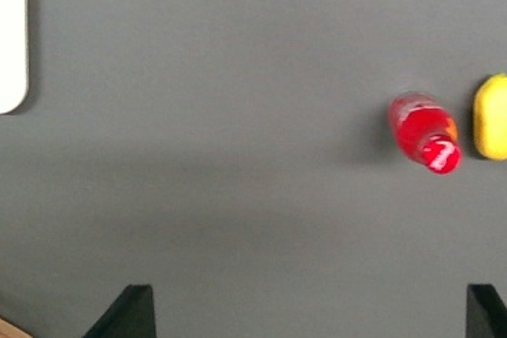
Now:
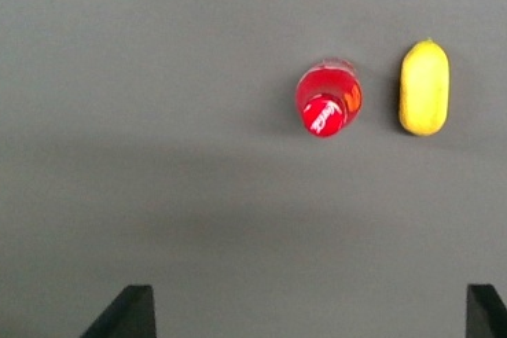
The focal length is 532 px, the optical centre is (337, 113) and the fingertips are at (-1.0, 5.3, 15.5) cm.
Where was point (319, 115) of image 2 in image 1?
[438, 155]
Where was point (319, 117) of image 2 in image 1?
[438, 156]
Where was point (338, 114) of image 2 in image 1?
[455, 153]
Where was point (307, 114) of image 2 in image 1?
[426, 154]
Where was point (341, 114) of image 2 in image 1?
[456, 153]
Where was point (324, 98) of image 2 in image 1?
[440, 139]
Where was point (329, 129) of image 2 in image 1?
[447, 167]
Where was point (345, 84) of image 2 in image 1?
[446, 122]
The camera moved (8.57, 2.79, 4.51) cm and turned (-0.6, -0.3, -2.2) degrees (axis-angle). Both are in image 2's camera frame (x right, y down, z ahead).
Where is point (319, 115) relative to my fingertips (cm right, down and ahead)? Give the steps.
Same point in image 1: (438, 155)
Lens distortion: small
Without the rotation = (438, 155) rotated by (0.6, 0.3, 2.2) degrees = (439, 153)
Parallax in x = 439 - 319 = 120 px
Pixels from centre = 439 - 337 = 102 px
Depth = (focal length * move right - pixels from centre * move ahead) / parallax = (532 * 8.57 - 102 * 4.51) / 120 = (4559.24 - 460.02) / 120 = 4099.22 / 120 = 34.2 cm
Right of the camera = (x - centre x) * depth / focal length = (319 - 337) * 34.2 / 532 = -1.2 cm
Down from the camera = (y - centre y) * depth / focal length = (115 - 113) * 34.2 / 532 = 0.1 cm
From the fingertips = (right, down, depth) - fingertips = (-1.2, 0.1, 34.2) - (-1.0, 5.3, 15.5) = (-0.2, -5.2, 18.7) cm
Would closing now pinch that exact spot? no
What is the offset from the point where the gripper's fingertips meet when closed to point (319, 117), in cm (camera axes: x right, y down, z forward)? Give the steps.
Same point in image 1: (438, 156)
Lens distortion: small
Without the rotation = (438, 156) rotated by (0.6, 0.3, 2.2) degrees = (439, 154)
Parallax in x = 439 - 319 = 120 px
Pixels from centre = 439 - 337 = 102 px
Depth = (focal length * move right - pixels from centre * move ahead) / parallax = (532 * 8.57 - 102 * 4.51) / 120 = (4559.24 - 460.02) / 120 = 4099.22 / 120 = 34.2 cm
Right of the camera = (x - centre x) * depth / focal length = (319 - 337) * 34.2 / 532 = -1.2 cm
Down from the camera = (y - centre y) * depth / focal length = (117 - 113) * 34.2 / 532 = 0.3 cm
From the fingertips = (right, down, depth) - fingertips = (-1.2, 0.3, 34.2) - (-1.0, 5.3, 15.5) = (-0.2, -5.0, 18.7) cm
Would closing now pinch that exact spot? no
